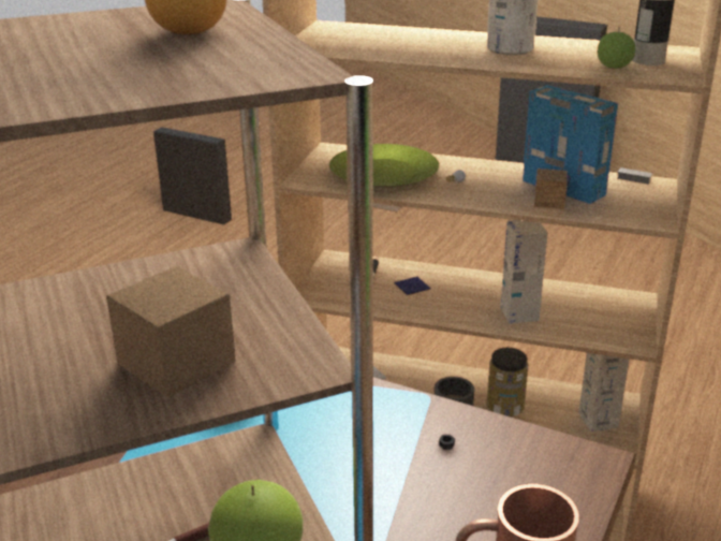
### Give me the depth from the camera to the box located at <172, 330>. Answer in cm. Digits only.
64.3

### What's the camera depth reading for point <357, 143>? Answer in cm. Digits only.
58.0

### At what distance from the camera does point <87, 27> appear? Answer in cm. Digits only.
69.2

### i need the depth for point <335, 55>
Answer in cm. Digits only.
165.8

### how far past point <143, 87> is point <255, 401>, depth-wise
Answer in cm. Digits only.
9.9

